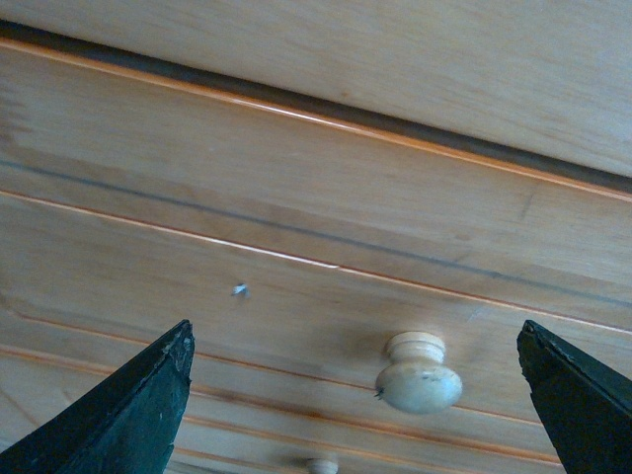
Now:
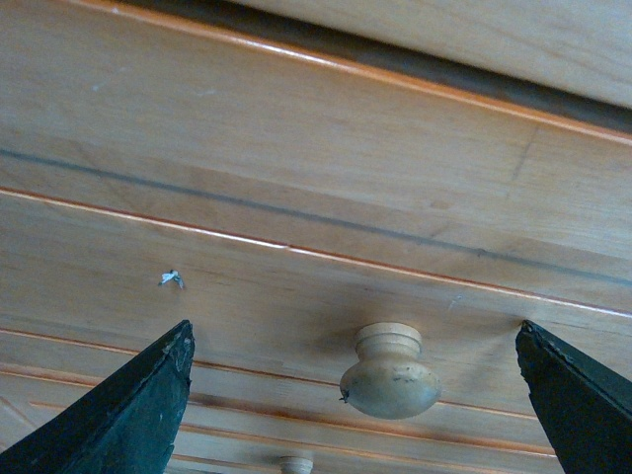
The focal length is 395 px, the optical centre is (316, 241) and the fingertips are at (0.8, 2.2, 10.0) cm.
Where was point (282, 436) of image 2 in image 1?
[313, 438]
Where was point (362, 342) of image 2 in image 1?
[394, 348]
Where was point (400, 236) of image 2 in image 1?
[430, 260]
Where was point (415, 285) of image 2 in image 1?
[440, 300]
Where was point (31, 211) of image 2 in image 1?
[137, 234]
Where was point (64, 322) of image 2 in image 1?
[140, 325]
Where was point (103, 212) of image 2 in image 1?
[194, 237]
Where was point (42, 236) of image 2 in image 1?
[141, 253]
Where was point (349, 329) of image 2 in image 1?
[383, 337]
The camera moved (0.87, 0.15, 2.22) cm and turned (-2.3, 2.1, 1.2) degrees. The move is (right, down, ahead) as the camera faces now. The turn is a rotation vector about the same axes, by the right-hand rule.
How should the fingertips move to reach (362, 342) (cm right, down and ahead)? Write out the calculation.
Match in image 1: (394, 348)
Lens distortion: small
With the camera's turn undone = (394, 348) rotated by (2.3, -2.1, -1.2) degrees = (380, 329)
Parallax in x = 380 - 362 = 18 px
Pixels from centre = 380 - 316 = 64 px
Depth = (focal length × move right - pixels from centre × move ahead) / parallax = (395 × 0.87 - 64 × 2.22) / 18 = (343.65 - 142.08) / 18 = 201.57 / 18 = 11.2 cm
Right of the camera = (x - centre x) × depth / focal length = (362 - 316) × 11.2 / 395 = 1.3 cm
Down from the camera = (y - centre y) × depth / focal length = (342 - 241) × 11.2 / 395 = 2.9 cm
Offset = (right, down, depth) - fingertips = (1.3, 2.9, 11.2) - (0.8, 2.2, 10.0) = (0.5, 0.7, 1.2) cm
Between the fingers? maybe
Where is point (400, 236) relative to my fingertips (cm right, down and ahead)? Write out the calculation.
Match in image 1: (430, 260)
Lens distortion: small
With the camera's turn undone = (430, 260) rotated by (2.3, -2.1, -1.2) degrees = (415, 242)
Parallax in x = 415 - 400 = 15 px
Pixels from centre = 415 - 316 = 99 px
Depth = (focal length × move right - pixels from centre × move ahead) / parallax = (395 × 0.87 - 99 × 2.22) / 15 = (343.65 - 219.78) / 15 = 123.87 / 15 = 8.3 cm
Right of the camera = (x - centre x) × depth / focal length = (400 - 316) × 8.3 / 395 = 1.8 cm
Down from the camera = (y - centre y) × depth / focal length = (236 - 241) × 8.3 / 395 = -0.1 cm
Offset = (right, down, depth) - fingertips = (1.8, -0.1, 8.3) - (0.8, 2.2, 10.0) = (1.0, -2.3, -1.7) cm
Between the fingers? no
